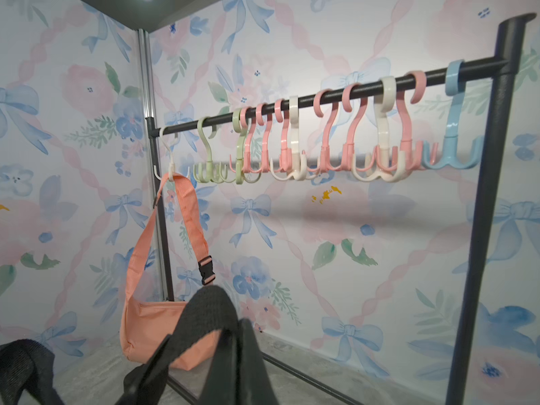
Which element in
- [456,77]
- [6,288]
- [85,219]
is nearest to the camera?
[456,77]

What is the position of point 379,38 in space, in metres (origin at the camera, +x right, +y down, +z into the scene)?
(0.232, -0.329, 0.525)

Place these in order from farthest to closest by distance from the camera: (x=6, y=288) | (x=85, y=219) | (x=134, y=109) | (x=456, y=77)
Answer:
(x=134, y=109), (x=85, y=219), (x=6, y=288), (x=456, y=77)

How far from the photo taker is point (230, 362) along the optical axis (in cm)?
6.9

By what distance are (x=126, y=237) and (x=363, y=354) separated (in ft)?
2.623

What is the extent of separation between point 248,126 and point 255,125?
17mm

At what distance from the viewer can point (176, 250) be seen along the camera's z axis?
33.76 inches

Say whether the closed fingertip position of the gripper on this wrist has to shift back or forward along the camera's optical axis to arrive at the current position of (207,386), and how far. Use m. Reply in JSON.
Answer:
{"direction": "back", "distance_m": 0.035}

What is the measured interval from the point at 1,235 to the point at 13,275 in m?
0.098

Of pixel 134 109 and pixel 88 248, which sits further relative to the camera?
pixel 134 109

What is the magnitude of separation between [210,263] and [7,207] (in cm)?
49.8

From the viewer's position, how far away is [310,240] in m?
0.639

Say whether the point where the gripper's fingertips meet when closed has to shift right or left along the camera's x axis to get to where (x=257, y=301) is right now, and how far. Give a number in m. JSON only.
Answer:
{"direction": "left", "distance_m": 0.036}

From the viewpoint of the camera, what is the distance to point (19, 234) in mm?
482

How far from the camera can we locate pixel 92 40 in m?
0.613

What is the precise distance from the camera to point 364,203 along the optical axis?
22.60 inches

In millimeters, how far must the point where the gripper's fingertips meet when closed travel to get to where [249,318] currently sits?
727

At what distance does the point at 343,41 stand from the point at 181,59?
1.671 ft

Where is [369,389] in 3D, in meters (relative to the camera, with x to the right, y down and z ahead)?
(0.224, 0.401, 0.552)

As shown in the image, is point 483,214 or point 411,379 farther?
point 411,379

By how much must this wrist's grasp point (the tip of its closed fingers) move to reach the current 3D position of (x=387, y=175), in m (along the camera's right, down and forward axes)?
(0.165, -0.084, 0.228)

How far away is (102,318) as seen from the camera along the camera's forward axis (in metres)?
0.681

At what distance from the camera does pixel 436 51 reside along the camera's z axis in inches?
19.28

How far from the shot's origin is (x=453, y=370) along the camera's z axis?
332 mm

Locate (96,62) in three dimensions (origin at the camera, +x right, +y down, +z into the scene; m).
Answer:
(-0.528, -0.398, 0.627)

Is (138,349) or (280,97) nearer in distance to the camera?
(138,349)

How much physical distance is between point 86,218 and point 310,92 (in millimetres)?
725
